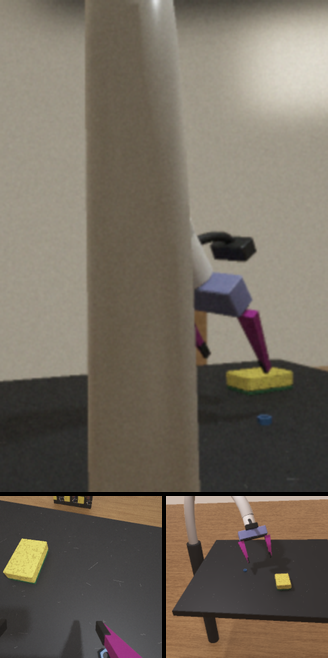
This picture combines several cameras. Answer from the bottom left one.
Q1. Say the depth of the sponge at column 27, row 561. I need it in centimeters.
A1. 22.7

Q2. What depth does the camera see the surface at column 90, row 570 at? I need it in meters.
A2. 0.261

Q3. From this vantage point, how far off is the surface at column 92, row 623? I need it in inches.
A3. 8.2

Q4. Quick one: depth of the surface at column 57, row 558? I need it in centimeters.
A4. 27.1

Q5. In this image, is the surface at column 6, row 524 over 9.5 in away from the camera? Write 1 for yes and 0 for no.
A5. 1

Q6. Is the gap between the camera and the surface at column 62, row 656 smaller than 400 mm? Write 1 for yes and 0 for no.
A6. 1

